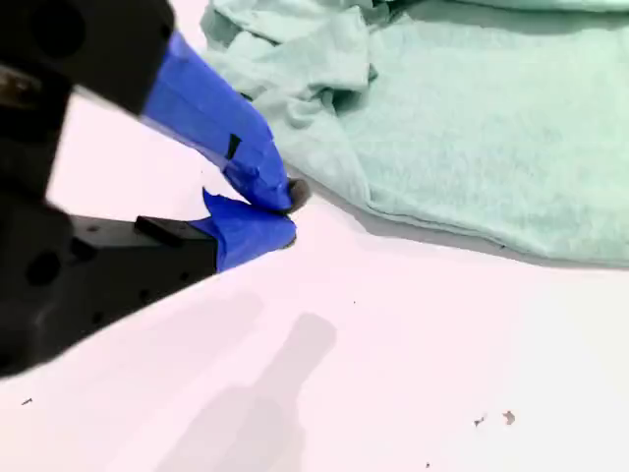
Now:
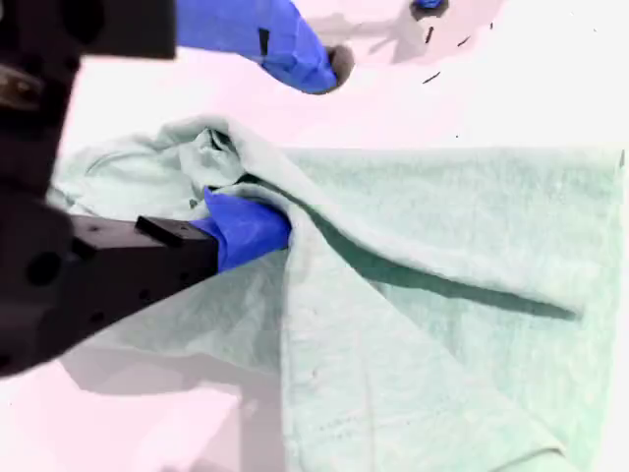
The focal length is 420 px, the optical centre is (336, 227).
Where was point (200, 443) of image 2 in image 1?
[345, 248]
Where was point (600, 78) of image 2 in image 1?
out of view
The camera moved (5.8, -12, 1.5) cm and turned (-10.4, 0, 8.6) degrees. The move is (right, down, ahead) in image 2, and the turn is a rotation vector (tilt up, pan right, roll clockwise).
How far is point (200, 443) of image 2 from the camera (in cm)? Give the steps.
In image 1: (345, 248)
Lens distortion: too large to triangulate
Depth by eye ≈ 17.4 cm
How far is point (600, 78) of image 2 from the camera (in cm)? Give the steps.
In image 1: out of view, so can't triangulate
Depth by eye ≈ 18.2 cm
